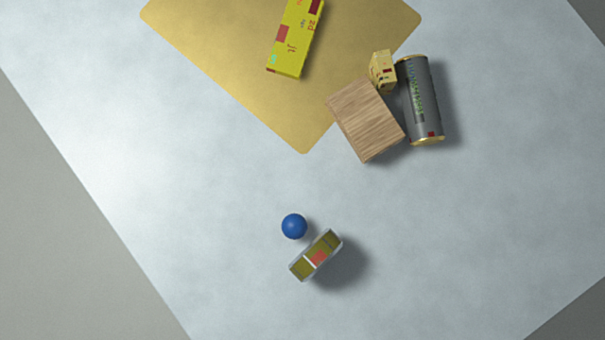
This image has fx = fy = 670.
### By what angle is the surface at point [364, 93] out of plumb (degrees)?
90

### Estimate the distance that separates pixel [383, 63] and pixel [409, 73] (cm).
5.5

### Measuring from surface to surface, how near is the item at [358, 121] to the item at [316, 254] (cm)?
11.3

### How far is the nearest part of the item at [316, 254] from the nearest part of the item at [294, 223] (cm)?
1.5

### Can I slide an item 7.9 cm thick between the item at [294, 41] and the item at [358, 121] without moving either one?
no

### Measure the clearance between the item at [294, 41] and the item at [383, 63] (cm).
9.7

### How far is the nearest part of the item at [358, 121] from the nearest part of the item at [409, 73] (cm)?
0.8

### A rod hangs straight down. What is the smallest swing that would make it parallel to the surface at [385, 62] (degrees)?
90

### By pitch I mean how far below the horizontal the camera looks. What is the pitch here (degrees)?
83

